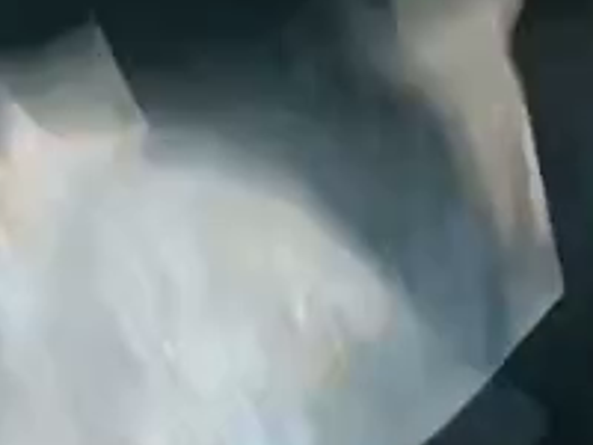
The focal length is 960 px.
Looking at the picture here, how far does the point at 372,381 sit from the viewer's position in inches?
10.69

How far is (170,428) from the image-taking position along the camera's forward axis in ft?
0.93

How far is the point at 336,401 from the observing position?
0.27m

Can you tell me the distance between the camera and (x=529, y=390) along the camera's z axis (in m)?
0.07

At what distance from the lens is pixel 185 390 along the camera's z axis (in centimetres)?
28.3

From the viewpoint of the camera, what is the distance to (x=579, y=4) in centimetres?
12.5
